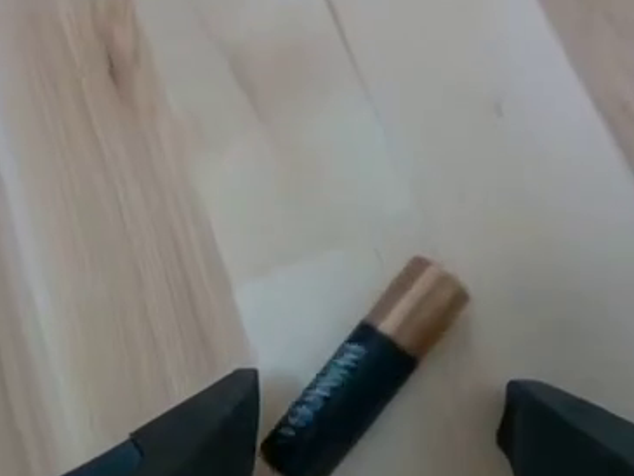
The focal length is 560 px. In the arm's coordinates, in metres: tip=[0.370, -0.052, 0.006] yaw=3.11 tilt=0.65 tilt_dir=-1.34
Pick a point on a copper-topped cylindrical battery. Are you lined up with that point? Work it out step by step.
Copper-topped cylindrical battery: at (339, 403)
Going straight down, the gripper lands at: (387, 400)
Gap right in the image ≈ -0.008 m
Gap up in the image ≈ -0.002 m
Image right, in the arm's axes = (cos(yaw), sin(yaw)) = (cos(3.11), sin(3.11)) = (-1.000, 0.032)
Image up, in the arm's axes = (-sin(yaw), cos(yaw)) = (-0.032, -1.000)
Move = gap right × image right + gap up × image up = -0.008 × (-1.000, 0.032) + (-0.002) × (-0.032, -1.000) = (0.008, 0.002) m
New position = tip + move = (0.370, -0.052) + (0.008, 0.002) = (0.378, -0.050) m
Distance to move = √(0.008² + 0.002²) = 0.008 m
Lined up (within 0.02 m)? 0.008 < 0.02, so yes
